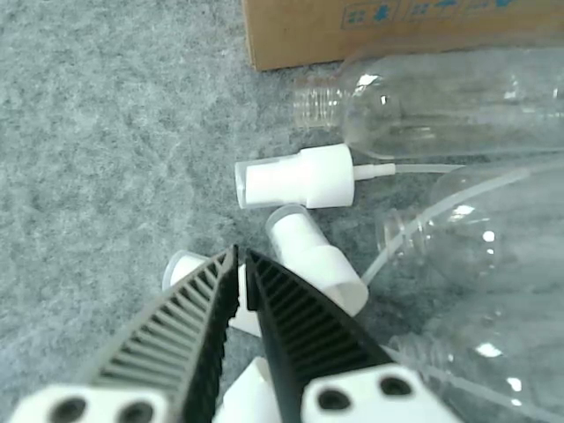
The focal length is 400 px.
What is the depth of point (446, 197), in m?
0.14
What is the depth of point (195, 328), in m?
0.10
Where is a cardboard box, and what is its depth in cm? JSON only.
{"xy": [291, 33], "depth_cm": 15.0}
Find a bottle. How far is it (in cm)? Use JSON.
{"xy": [490, 233], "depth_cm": 13.5}
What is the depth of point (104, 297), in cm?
15.3
